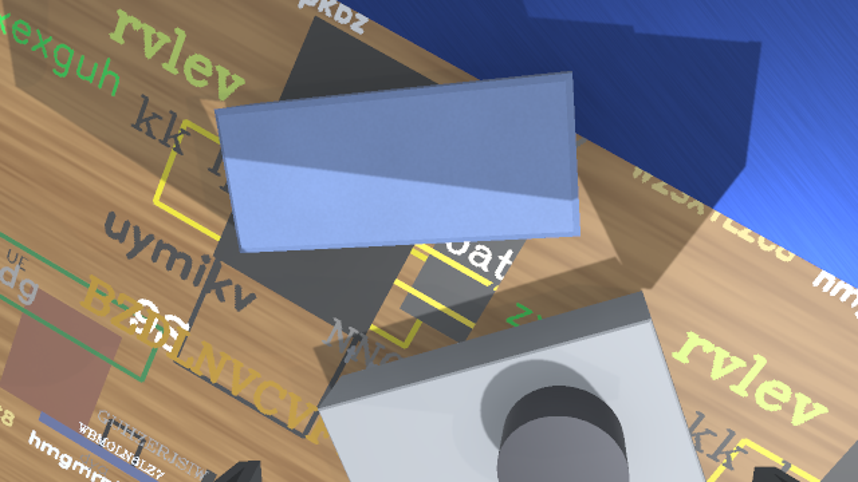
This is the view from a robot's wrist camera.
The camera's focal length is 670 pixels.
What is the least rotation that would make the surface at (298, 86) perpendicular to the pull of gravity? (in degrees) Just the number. 0
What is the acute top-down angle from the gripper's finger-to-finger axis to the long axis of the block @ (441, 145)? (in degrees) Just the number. 6
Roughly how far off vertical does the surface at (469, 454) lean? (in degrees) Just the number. 90
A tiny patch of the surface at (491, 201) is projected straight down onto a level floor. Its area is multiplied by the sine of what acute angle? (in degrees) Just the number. 90
